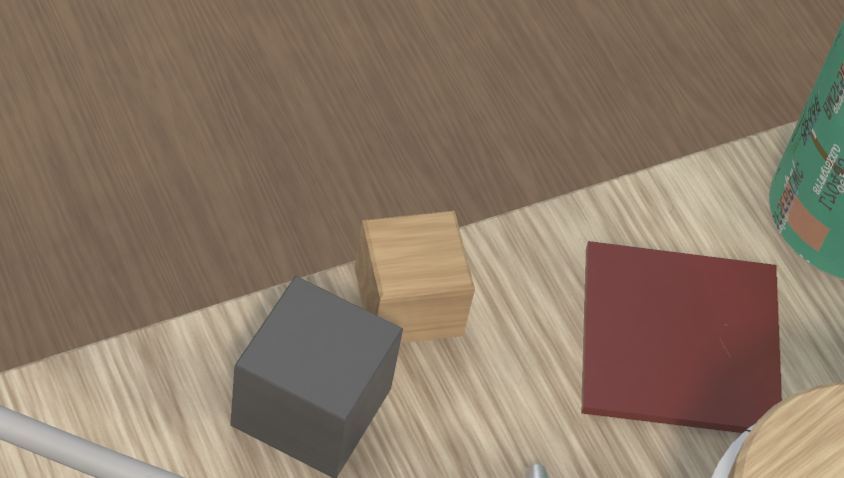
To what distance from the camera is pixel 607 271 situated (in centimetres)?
70.2

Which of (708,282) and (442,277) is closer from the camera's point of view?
(442,277)

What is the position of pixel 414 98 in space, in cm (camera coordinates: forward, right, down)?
(186.3, -0.7, -13.7)

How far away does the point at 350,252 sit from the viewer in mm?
1752

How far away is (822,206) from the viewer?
0.69 m

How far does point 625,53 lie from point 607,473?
4.277ft

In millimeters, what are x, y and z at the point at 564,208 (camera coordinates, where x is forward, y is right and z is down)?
(722, 54, -11)

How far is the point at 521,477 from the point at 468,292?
2.59 inches

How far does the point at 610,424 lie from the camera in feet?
2.20

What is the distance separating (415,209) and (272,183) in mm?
136

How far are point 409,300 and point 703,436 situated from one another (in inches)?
4.52

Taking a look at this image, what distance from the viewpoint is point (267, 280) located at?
172.4 centimetres

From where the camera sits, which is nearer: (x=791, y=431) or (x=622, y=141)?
(x=791, y=431)

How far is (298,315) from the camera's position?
24.92 inches

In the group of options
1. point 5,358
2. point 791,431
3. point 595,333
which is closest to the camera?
point 791,431

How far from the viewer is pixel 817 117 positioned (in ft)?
2.21

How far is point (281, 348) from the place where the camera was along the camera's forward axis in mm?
625

